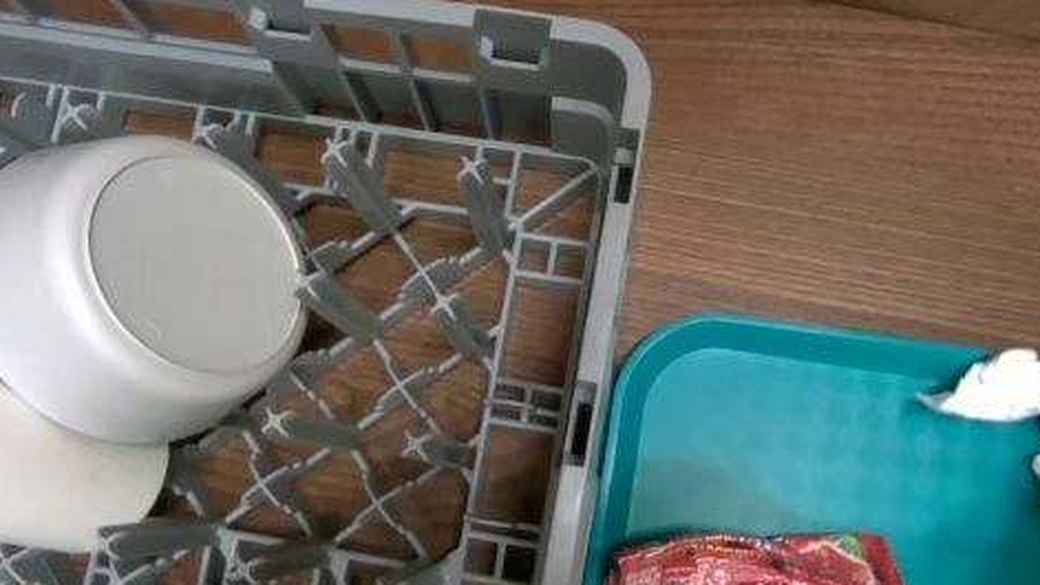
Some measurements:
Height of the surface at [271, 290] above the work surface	83 mm
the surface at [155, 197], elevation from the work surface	120 mm
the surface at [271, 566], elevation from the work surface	33 mm
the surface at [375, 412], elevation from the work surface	18 mm
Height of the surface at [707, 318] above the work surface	17 mm
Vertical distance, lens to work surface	350 mm
